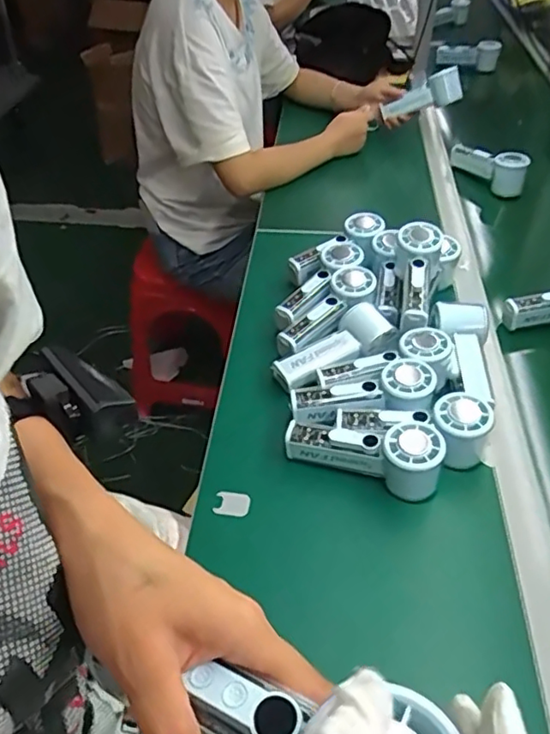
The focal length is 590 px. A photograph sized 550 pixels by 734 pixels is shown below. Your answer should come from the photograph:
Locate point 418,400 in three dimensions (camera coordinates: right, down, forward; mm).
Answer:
(148, 34, 603)

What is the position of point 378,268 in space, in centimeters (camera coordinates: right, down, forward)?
(14.0, -13.3, 79.7)

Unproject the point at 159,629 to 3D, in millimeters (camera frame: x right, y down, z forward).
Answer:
(-43, 98, 220)

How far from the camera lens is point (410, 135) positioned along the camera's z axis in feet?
3.77

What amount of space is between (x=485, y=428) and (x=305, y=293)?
11.64 inches

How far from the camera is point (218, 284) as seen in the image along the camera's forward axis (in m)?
1.26

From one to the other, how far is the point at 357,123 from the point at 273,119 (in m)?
0.26

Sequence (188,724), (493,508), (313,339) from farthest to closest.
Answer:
(313,339), (493,508), (188,724)

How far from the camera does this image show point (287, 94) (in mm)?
1275

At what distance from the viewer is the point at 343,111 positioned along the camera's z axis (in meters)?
1.15

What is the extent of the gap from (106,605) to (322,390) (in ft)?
1.45

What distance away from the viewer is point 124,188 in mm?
2553

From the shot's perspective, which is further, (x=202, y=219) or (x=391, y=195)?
(x=202, y=219)

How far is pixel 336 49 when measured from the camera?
1399 millimetres

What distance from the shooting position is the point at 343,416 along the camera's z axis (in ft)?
2.03

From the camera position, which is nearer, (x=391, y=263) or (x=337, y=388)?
(x=337, y=388)

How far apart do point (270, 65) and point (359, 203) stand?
409 millimetres

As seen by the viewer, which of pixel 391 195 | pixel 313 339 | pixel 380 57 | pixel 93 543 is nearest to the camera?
pixel 93 543

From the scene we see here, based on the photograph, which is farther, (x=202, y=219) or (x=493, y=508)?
(x=202, y=219)

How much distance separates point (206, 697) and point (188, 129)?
0.92 meters

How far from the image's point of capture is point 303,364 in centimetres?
68.8

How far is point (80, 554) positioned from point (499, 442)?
24.13 inches

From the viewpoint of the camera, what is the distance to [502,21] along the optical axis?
178.5cm
